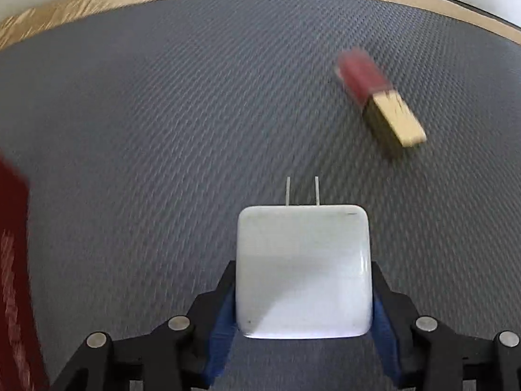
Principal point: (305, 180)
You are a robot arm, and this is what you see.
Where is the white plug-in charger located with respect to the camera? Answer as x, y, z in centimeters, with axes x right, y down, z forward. (0.0, 1.8, 9.8)
